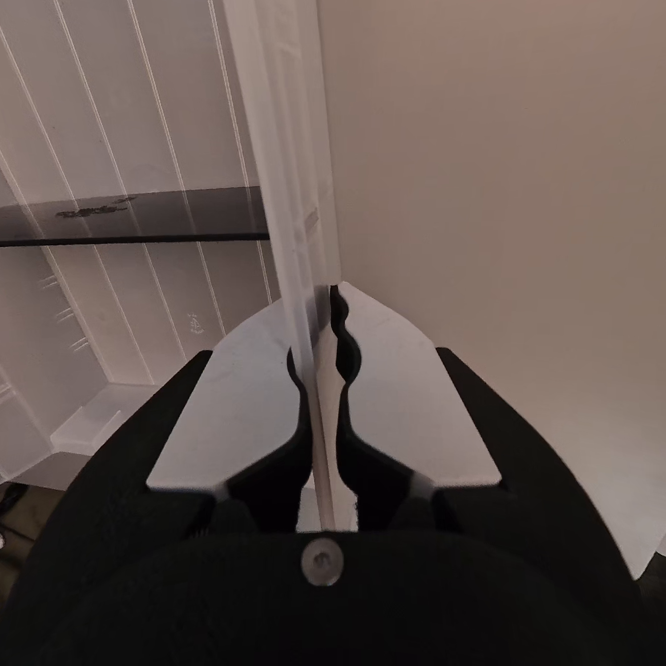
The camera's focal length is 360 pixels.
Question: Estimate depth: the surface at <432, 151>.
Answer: ~14.4 cm

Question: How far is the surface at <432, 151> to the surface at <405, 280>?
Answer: ~5.9 cm

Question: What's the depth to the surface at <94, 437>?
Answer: ~22.7 cm

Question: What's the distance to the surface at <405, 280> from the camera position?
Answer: ~17.7 cm

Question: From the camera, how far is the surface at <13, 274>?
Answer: ~19.8 cm

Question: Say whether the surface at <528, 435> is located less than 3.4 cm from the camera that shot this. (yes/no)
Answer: No

